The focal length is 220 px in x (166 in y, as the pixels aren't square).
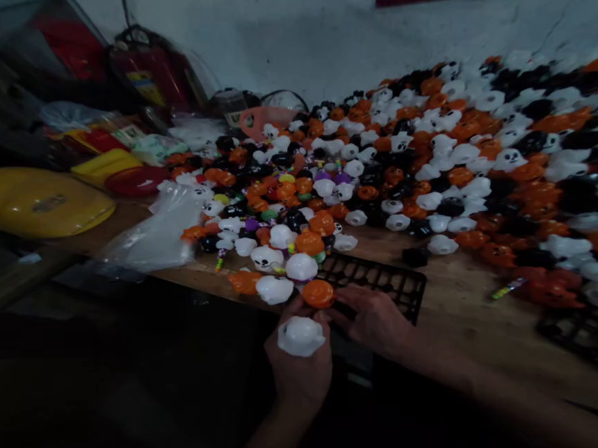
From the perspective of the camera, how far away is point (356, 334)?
0.226m

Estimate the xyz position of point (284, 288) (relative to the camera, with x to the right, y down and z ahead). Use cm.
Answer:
(-1.5, 9.6, 24.0)

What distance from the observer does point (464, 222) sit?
33.9 cm

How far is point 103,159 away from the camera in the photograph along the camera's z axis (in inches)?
25.85

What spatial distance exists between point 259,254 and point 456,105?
49.1cm

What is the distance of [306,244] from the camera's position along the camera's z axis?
0.882 ft

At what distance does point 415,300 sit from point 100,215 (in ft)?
2.201

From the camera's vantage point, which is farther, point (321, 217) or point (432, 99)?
point (432, 99)

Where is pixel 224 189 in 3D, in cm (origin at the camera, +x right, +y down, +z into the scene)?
(-16.1, -9.8, 50.1)

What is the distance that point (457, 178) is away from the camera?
14.07 inches

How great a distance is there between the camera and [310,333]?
17.3 centimetres

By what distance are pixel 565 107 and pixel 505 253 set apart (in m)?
0.327

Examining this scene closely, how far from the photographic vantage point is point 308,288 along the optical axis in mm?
222

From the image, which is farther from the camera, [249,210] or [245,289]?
[249,210]

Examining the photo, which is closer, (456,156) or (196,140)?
(456,156)

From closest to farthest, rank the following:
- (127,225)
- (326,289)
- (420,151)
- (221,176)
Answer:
(326,289)
(420,151)
(221,176)
(127,225)

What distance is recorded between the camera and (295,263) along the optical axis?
9.79 inches

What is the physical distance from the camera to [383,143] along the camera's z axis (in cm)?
42.2

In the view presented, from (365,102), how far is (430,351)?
66.8 centimetres

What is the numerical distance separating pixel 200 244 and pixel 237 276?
0.649ft

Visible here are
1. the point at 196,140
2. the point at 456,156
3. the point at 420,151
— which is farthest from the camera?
the point at 196,140

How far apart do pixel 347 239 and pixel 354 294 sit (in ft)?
0.450

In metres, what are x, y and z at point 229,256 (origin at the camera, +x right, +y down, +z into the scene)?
(-0.127, 0.082, 0.411)
